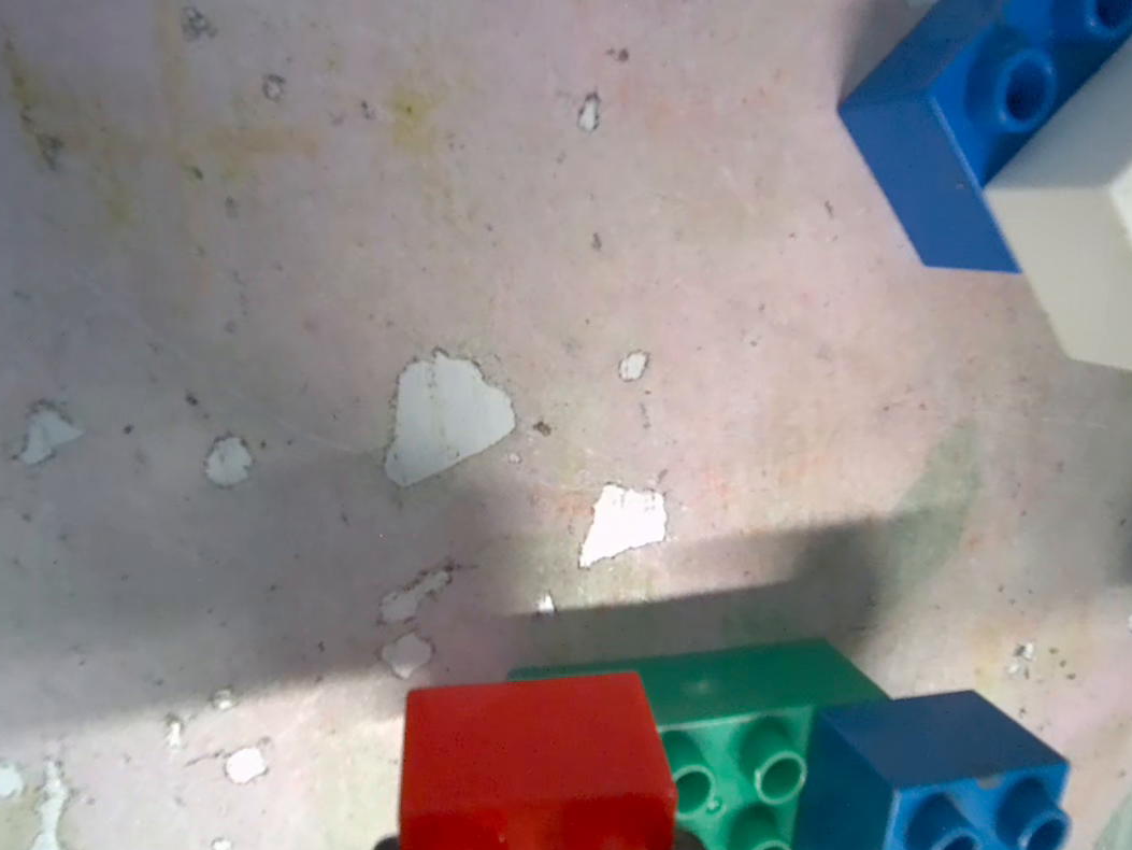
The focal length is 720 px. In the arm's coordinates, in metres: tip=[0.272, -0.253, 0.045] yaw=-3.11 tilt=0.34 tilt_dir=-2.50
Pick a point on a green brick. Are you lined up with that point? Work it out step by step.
Green brick: pixel (734, 703)
Going straight down, the gripper lands at: (536, 844)
Error right in the image ≈ 0.037 m
Error up in the image ≈ 0.003 m
Image right, in the arm's axes = (cos(yaw), sin(yaw)) = (cos(-3.11), sin(-3.11)) = (-1.000, -0.032)
Image up, in the arm's axes = (-sin(yaw), cos(yaw)) = (0.032, -1.000)
Move = error right × image right + error up × image up = 0.037 × (-1.000, -0.032) + 0.003 × (0.032, -1.000) = (-0.037, -0.004) m
Goal = tip + move = (0.272, -0.253) + (-0.037, -0.004) = (0.235, -0.257) m
Length of the move = √((-0.037)² + (-0.004)²) = 0.037 m
Lined up (within 0.02 m)? 0.037 ≥ 0.02, so no
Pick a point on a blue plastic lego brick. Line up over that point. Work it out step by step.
Blue plastic lego brick: pixel (935, 824)
Going straight down, the gripper lands at: (536, 844)
Error right in the image ≈ 0.057 m
Error up in the image ≈ -0.005 m (as if seen from straight overhead; perspective puts the point's pixel above the landing spot)
Image right, in the arm's axes = (cos(yaw), sin(yaw)) = (cos(-3.11), sin(-3.11)) = (-1.000, -0.032)
Image up, in the arm's axes = (-sin(yaw), cos(yaw)) = (0.032, -1.000)
Move = error right × image right + error up × image up = 0.057 × (-1.000, -0.032) + (-0.005) × (0.032, -1.000) = (-0.057, 0.003) m
Goal = tip + move = (0.272, -0.253) + (-0.057, 0.003) = (0.215, -0.250) m
Length of the move = √((-0.057)² + 0.003²) = 0.057 m
Lined up before the move (within 0.02 m)? 0.057 ≥ 0.02, so no
